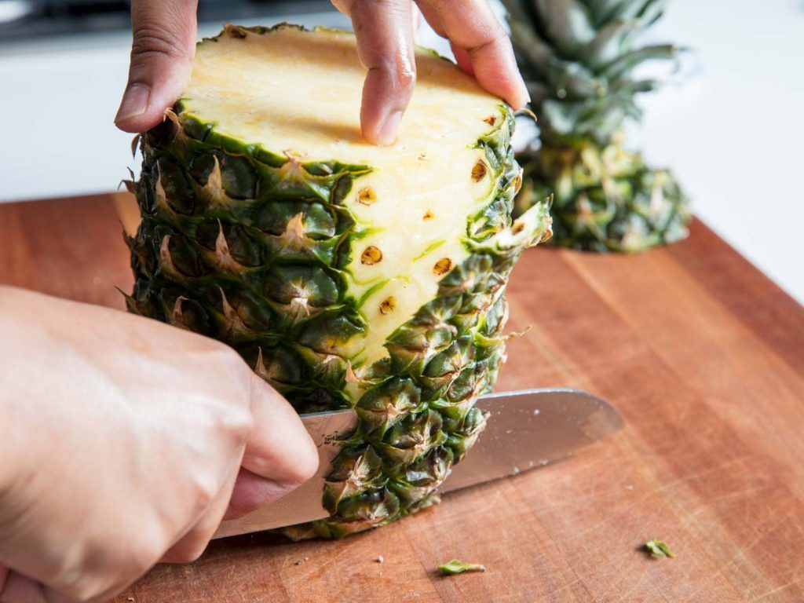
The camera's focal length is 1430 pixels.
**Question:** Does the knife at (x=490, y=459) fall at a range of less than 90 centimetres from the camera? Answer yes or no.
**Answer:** yes

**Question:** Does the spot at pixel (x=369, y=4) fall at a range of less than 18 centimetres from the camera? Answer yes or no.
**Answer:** no

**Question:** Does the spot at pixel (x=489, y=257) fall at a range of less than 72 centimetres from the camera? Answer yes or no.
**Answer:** yes

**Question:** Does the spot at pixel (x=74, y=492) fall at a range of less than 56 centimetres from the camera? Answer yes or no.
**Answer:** yes

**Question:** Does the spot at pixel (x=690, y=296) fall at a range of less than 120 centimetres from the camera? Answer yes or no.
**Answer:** yes

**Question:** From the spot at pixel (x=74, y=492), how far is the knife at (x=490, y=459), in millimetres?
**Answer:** 168 millimetres

